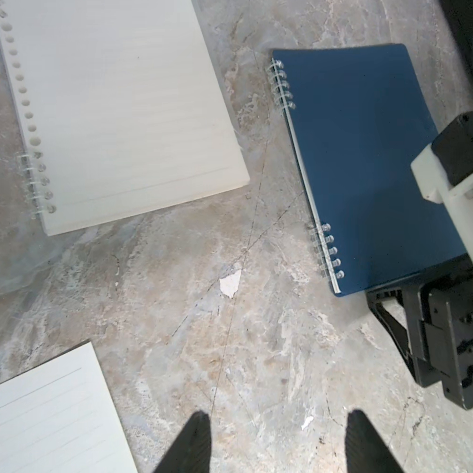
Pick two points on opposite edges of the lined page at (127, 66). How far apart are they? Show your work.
Actual span: about 15.0 cm
Edge pixels: (13, 94), (206, 47)
Apparent span = sqrt((206 - 13)^2 + (94 - 47)^2) = 199 px
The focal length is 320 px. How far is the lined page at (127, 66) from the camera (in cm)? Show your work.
Depth = focal length * actual span / apparent span = 320 * 15.0 / 199 = 24.1 cm
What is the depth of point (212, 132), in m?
0.262
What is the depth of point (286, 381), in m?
0.240
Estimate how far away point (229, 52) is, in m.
0.285
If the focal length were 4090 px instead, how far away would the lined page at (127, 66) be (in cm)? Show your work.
Depth = focal length * actual span / apparent span = 4090 * 15.0 / 199 = 308.3 cm
